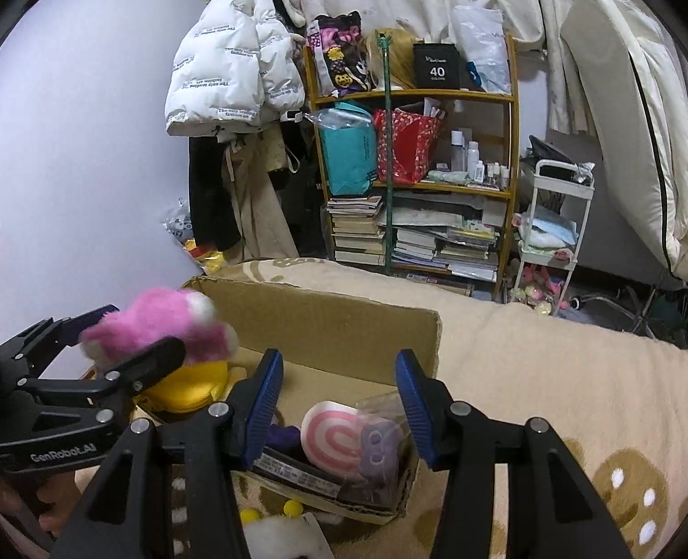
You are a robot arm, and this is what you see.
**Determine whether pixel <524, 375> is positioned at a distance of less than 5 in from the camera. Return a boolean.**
false

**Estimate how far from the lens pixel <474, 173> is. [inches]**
It's 33.5 in away.

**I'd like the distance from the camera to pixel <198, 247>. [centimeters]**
About 101.1 cm from the camera.

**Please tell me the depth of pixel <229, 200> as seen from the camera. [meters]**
About 0.966 m.

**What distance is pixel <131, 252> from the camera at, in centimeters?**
It's about 89.9 cm away.

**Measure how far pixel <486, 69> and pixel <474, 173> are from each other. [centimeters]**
38.2 cm or so.

